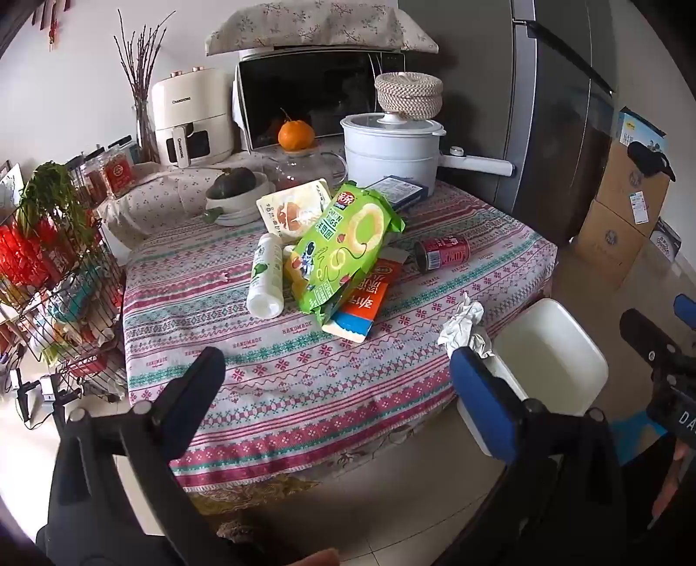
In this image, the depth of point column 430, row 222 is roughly 52.9 cm.
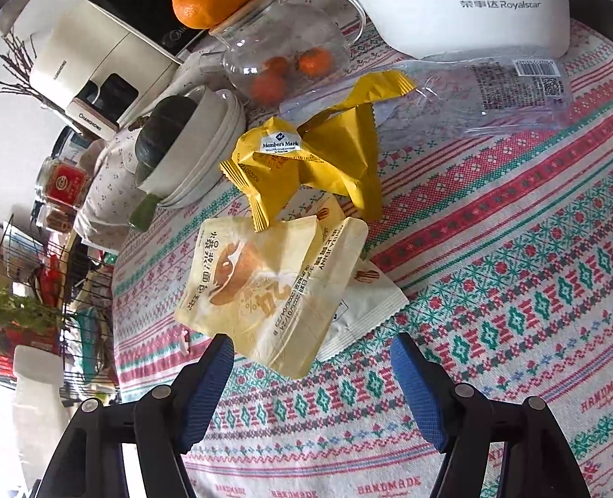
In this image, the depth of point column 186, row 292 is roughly 21.4 cm.
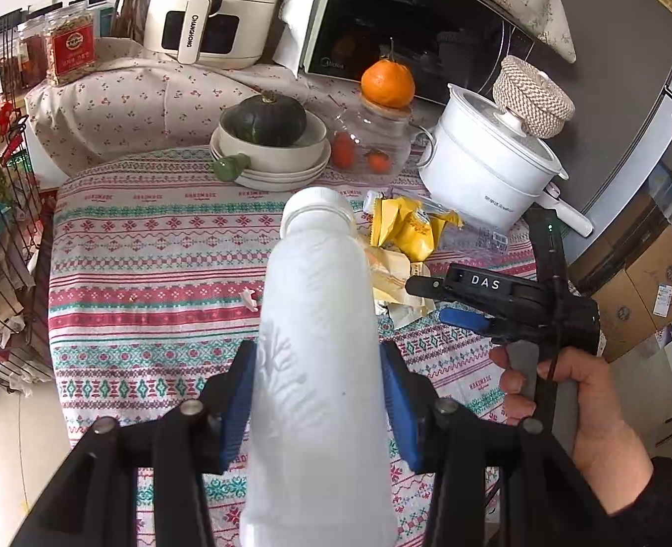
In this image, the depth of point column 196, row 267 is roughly 29.2 cm.
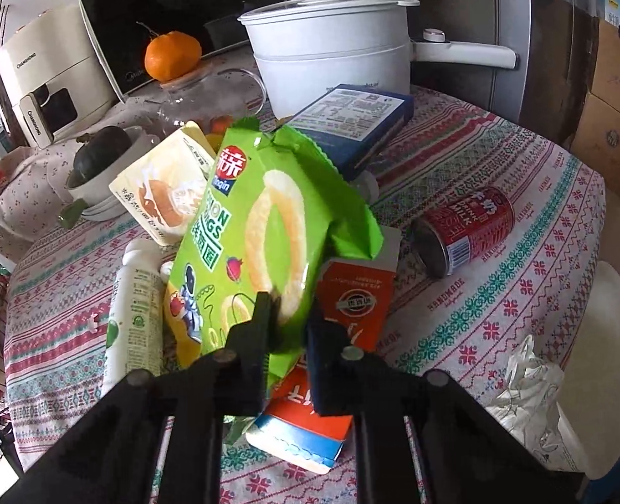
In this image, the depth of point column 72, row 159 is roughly 35.4 cm.
